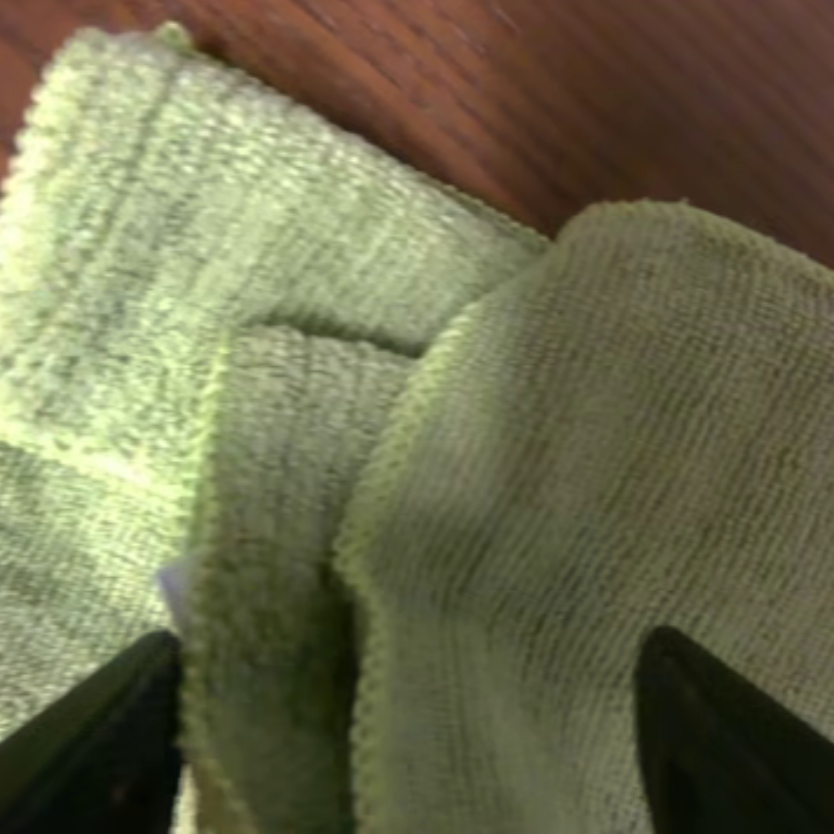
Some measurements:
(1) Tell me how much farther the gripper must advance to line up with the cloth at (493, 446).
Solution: Approximately 30 millimetres.
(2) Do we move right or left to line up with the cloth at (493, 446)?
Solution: Right, no doubt.
